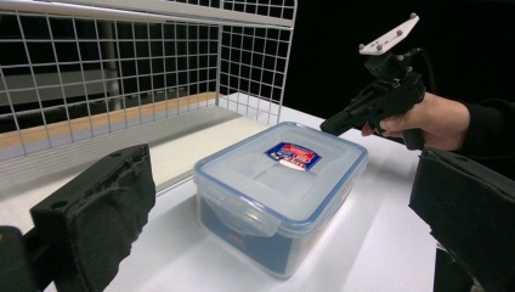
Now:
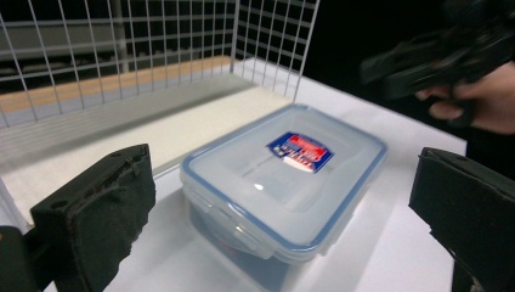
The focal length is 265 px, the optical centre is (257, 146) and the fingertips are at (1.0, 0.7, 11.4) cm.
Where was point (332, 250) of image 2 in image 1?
[324, 240]
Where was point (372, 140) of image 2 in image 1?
[353, 146]
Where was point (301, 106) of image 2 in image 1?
[291, 123]
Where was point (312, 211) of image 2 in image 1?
[307, 197]
